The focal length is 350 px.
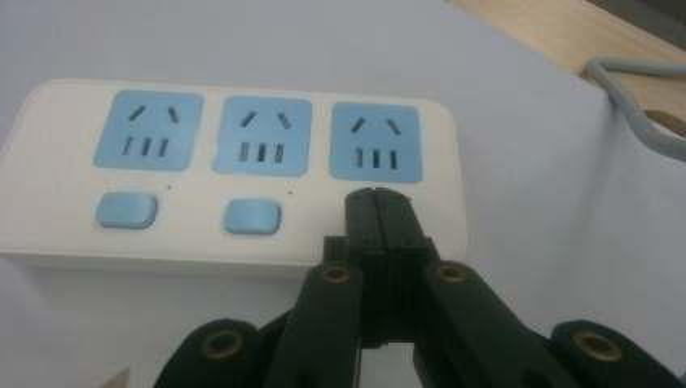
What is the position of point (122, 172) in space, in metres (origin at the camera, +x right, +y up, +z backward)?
(-0.077, 0.008, -0.123)

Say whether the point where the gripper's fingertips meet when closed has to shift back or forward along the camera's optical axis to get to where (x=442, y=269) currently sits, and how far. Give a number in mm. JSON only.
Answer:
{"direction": "back", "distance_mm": 40}

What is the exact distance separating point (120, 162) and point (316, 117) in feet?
0.237

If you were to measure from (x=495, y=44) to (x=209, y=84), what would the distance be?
15.9cm

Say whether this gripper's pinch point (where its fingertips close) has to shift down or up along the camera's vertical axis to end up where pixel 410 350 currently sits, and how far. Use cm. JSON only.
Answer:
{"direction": "down", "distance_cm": 5.3}

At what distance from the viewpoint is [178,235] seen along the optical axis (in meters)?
0.116

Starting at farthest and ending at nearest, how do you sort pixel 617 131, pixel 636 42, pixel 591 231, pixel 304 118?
1. pixel 636 42
2. pixel 617 131
3. pixel 591 231
4. pixel 304 118

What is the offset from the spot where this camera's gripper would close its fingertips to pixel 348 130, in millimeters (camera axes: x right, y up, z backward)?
(-6, 31, -23)

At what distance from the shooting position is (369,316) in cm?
7.9

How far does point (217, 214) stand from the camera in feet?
0.391

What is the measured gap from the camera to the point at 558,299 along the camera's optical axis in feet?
0.475

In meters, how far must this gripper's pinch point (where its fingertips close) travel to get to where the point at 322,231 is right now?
0.018

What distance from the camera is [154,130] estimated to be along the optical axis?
130mm

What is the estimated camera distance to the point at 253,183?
0.407 ft

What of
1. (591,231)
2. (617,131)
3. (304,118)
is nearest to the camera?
(304,118)

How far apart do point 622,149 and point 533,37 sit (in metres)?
0.100

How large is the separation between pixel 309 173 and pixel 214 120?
4.3cm

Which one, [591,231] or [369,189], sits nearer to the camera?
[369,189]

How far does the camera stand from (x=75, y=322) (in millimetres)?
130

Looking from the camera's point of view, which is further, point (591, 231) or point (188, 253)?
point (591, 231)

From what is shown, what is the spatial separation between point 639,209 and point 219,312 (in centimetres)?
19.3

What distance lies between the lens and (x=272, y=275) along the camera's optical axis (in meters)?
0.138

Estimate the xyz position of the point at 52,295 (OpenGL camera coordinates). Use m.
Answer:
(-0.110, -0.039, -0.133)

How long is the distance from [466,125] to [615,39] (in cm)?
15.4

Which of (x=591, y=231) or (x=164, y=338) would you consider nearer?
(x=164, y=338)

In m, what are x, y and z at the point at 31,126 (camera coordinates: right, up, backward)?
(-0.114, 0.024, -0.128)

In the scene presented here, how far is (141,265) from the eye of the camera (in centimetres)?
12.3
